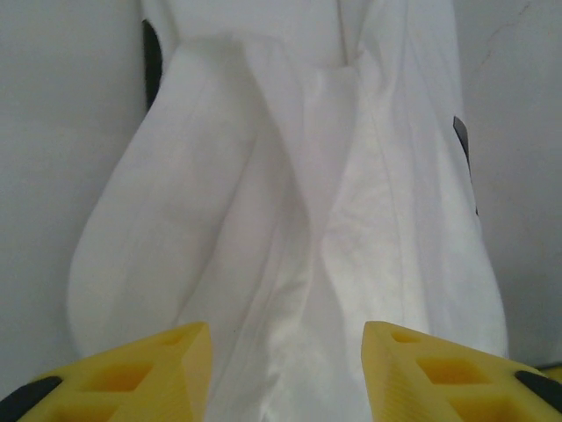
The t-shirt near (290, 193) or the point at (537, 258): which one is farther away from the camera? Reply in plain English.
Between the t-shirt near (290, 193) and the point at (537, 258), the greater distance from the camera belongs to the point at (537, 258).
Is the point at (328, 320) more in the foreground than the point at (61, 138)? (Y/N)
N
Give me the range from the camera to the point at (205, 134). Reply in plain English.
The point at (205, 134) sits 148 millimetres from the camera.
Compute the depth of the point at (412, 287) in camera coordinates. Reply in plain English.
The point at (412, 287) sits 176 millimetres from the camera.
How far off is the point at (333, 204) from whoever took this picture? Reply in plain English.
The distance from the camera to the point at (333, 204) is 166 millimetres.
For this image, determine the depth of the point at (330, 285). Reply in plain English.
The point at (330, 285) appears at a camera distance of 162 millimetres.
